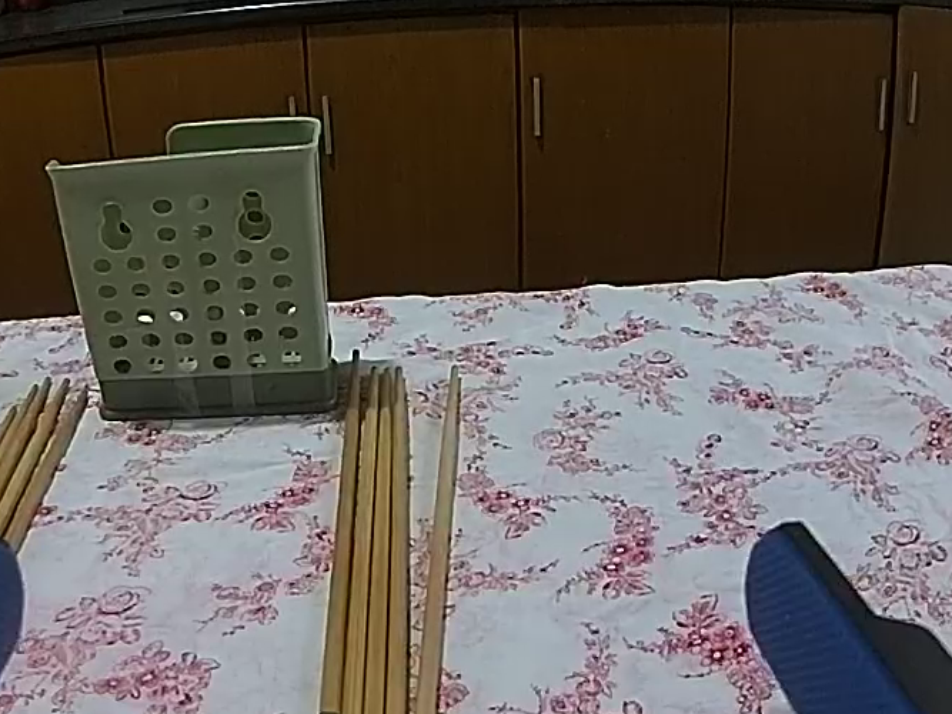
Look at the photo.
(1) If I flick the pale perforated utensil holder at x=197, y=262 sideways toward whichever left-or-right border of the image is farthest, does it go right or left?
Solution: right
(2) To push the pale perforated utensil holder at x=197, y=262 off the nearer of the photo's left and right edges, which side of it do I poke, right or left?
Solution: right
